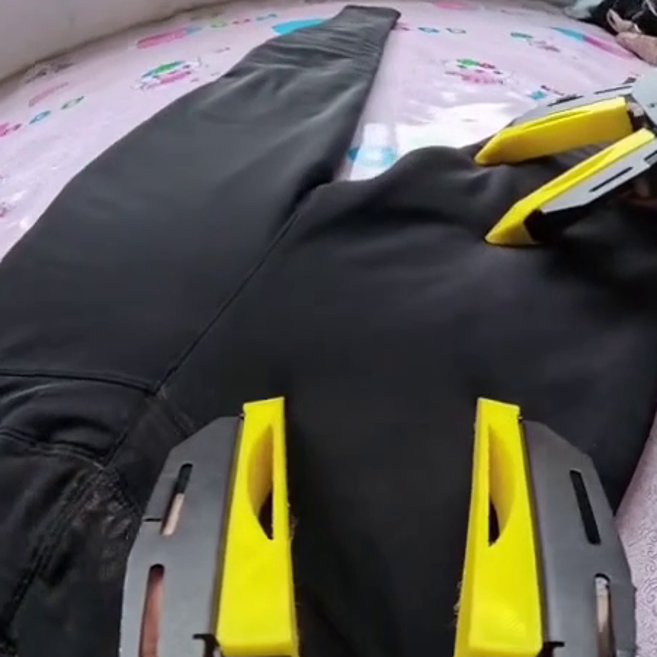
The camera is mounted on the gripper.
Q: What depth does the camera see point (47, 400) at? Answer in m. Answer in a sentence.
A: The distance from the camera to point (47, 400) comes out to 0.199 m.
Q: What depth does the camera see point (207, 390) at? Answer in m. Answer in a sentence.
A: The distance from the camera to point (207, 390) comes out to 0.195 m.
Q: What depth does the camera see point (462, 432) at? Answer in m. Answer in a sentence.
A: The distance from the camera to point (462, 432) comes out to 0.177 m.
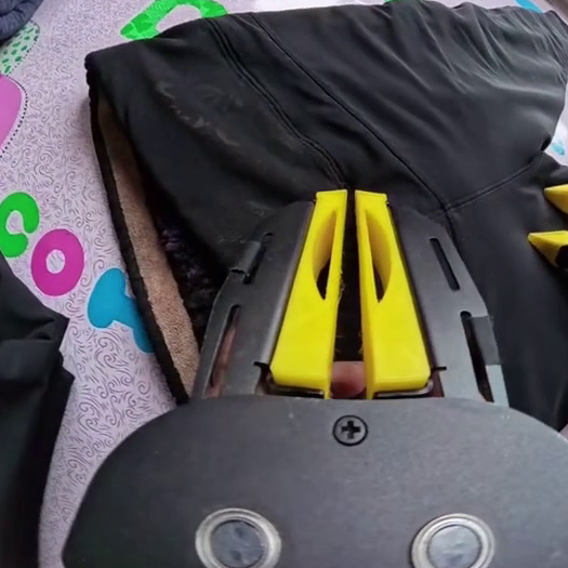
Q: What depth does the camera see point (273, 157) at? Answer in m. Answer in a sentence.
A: The distance from the camera to point (273, 157) comes out to 0.174 m.
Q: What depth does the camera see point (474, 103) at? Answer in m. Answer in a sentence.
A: The distance from the camera to point (474, 103) comes out to 0.212 m.
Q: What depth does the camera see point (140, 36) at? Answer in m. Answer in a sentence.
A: The distance from the camera to point (140, 36) comes out to 0.197 m.
